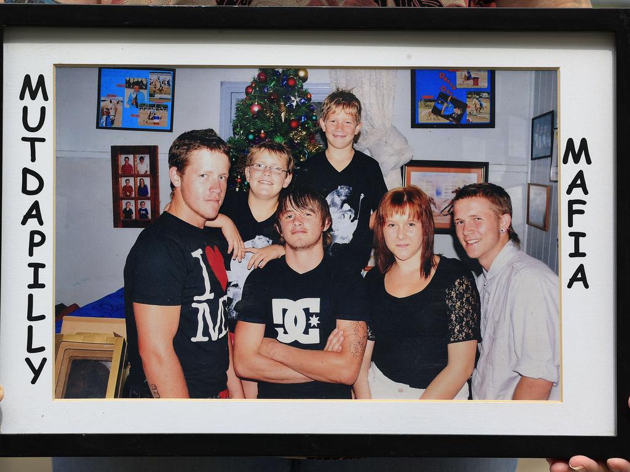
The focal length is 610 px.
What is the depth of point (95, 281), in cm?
203.4
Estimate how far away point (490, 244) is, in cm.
202.4
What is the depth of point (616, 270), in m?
2.019
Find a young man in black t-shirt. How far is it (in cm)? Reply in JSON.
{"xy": [181, 283], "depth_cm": 202.3}
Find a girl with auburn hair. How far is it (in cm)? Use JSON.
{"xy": [416, 308], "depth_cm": 203.5}
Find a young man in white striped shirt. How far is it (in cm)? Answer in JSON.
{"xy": [509, 302], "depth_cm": 202.8}
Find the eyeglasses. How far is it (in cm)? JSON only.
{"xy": [269, 167], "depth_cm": 202.1}
